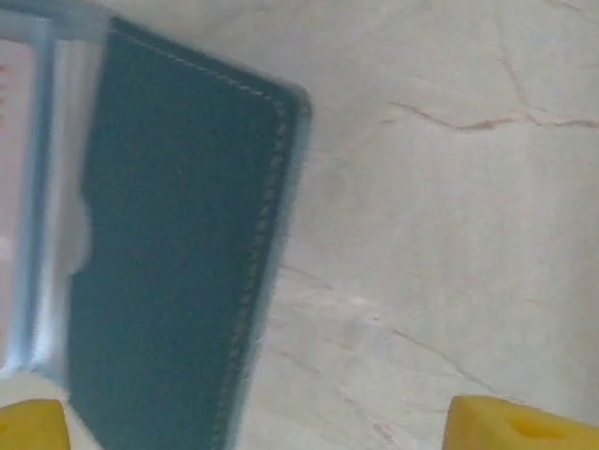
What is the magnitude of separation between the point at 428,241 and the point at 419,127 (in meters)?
0.030

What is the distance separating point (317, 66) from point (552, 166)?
0.206 ft

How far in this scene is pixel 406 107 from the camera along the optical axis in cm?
16.0

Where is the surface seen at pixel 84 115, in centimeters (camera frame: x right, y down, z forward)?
(-5.3, -2.7, 15.9)

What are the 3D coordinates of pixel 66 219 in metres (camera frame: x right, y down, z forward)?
(-0.059, -0.001, 0.162)

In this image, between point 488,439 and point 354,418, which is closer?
point 488,439

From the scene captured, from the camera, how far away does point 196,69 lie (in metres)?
0.139

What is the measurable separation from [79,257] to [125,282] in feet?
0.051

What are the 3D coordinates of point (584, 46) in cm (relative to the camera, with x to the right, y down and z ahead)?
(6.6, -4.1, 15.5)

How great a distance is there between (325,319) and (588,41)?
3.70 inches

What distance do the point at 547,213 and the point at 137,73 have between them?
10.7 centimetres

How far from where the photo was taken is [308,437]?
0.196 metres

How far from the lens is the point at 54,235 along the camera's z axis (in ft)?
0.531

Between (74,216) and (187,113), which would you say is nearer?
(187,113)

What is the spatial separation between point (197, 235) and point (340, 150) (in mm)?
42

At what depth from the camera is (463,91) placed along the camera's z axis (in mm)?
159

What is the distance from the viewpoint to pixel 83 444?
196mm

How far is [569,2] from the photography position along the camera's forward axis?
0.497ft

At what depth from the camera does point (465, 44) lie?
6.09 inches

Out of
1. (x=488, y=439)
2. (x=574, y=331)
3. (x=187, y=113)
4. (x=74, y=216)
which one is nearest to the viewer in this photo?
(x=488, y=439)

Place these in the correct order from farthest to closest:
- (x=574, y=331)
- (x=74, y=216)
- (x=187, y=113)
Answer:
(x=574, y=331)
(x=74, y=216)
(x=187, y=113)

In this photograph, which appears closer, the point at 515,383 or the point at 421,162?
the point at 421,162

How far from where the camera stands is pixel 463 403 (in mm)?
90
